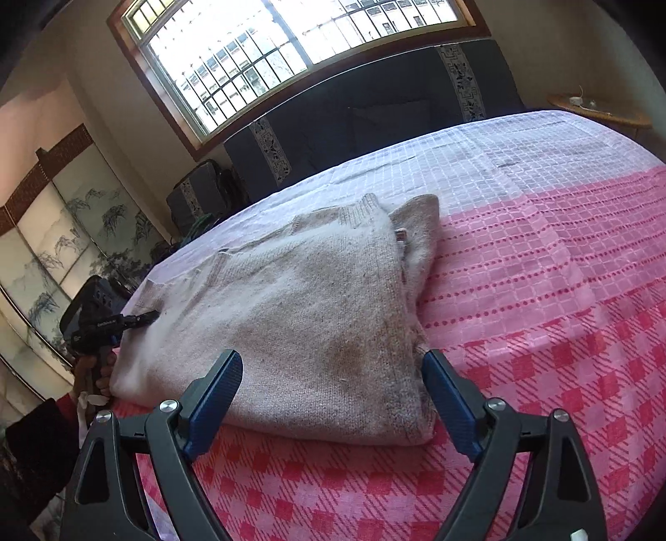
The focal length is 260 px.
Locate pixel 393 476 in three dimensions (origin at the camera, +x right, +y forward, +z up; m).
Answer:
(0.029, 0.097, -0.092)

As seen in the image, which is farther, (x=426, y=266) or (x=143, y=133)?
(x=143, y=133)

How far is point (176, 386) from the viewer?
0.175m

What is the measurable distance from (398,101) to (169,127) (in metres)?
1.542

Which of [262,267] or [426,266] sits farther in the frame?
[262,267]

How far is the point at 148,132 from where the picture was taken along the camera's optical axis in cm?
131.5

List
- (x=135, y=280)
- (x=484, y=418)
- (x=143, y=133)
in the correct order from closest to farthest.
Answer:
(x=484, y=418) < (x=143, y=133) < (x=135, y=280)

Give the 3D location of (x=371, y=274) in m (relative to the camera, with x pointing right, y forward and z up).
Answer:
(0.022, 0.153, 0.006)

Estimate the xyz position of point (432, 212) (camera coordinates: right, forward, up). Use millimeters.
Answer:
(80, 193, 58)

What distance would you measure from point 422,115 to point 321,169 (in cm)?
55.9

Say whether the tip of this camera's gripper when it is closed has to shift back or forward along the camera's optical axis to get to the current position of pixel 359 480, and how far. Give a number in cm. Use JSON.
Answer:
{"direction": "back", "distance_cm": 2.7}

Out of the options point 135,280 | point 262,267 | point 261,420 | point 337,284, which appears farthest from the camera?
point 135,280

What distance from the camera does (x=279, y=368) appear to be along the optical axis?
0.156 metres

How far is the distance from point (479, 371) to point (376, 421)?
0.194ft

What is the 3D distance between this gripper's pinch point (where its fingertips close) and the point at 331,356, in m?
0.012

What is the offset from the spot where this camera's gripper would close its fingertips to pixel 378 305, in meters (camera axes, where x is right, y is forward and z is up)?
(0.023, 0.009, 0.025)

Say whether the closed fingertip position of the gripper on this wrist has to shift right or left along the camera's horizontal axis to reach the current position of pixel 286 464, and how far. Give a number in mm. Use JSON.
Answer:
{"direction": "left", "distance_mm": 29}

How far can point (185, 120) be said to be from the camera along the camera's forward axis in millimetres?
1352

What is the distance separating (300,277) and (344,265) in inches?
1.68

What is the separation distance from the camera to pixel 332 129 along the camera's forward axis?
1.051 meters

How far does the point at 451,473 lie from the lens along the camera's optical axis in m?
0.085

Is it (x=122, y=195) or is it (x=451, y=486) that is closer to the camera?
(x=451, y=486)

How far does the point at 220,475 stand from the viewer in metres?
0.129

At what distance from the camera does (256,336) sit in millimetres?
181

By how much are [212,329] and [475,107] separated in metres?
1.204

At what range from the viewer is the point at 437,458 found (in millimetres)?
94

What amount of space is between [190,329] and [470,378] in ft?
0.809
